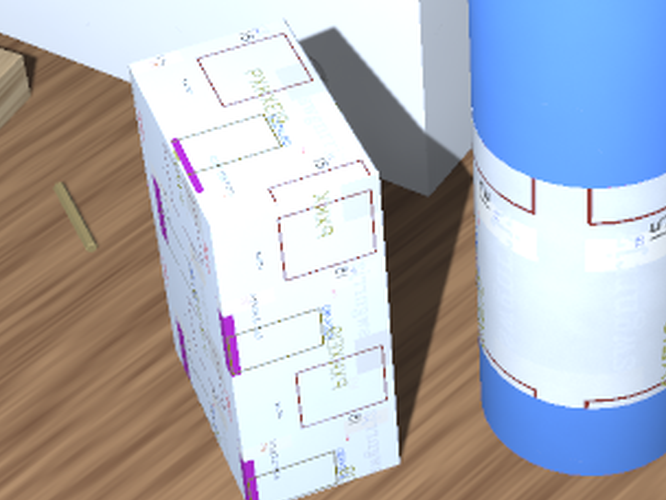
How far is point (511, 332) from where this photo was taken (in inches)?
33.11

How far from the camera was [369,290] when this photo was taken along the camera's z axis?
0.815m

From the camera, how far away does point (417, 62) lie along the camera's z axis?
0.949m

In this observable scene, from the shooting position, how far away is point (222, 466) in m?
0.894

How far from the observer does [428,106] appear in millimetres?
968

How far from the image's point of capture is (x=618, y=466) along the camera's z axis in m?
0.875

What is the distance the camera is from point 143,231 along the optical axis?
99.8cm

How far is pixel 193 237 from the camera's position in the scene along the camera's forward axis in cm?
80.6

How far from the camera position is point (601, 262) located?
2.609 feet
